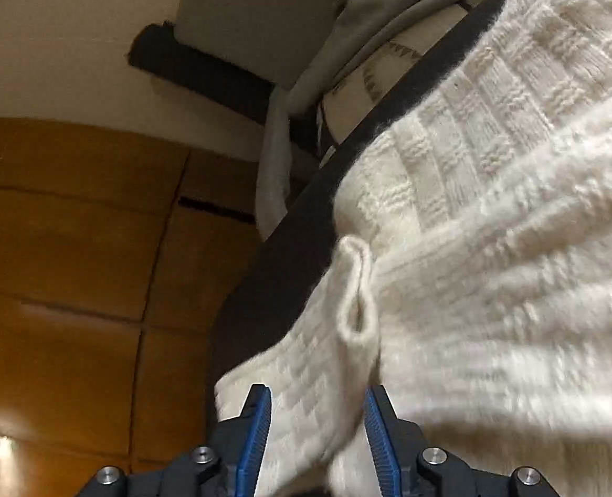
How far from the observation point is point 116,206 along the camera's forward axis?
0.980 m

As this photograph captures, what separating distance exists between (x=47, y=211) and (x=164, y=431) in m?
0.826

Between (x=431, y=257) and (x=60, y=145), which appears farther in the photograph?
(x=60, y=145)

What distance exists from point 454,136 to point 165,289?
3.115 feet

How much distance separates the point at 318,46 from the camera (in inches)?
25.44

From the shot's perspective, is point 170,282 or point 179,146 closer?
point 170,282

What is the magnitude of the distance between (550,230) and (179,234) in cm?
107.6

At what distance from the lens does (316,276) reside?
26.5cm

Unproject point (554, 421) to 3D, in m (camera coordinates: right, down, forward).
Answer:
(0.065, 0.041, 0.056)

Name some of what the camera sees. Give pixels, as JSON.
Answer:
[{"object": "sleeve cuff", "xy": [357, 302]}, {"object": "glossy wooden floor", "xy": [26, 282]}]

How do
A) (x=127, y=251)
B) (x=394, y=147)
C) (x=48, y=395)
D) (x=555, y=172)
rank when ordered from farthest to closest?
(x=127, y=251) → (x=48, y=395) → (x=394, y=147) → (x=555, y=172)

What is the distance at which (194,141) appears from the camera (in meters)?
1.265

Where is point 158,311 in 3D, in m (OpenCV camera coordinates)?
(-0.442, 0.174, 0.884)

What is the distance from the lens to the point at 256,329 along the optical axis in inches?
14.68

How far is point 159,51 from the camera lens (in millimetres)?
769

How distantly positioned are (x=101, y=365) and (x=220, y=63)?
0.901 m

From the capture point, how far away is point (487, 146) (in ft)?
0.380

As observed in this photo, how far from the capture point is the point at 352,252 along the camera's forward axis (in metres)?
0.168
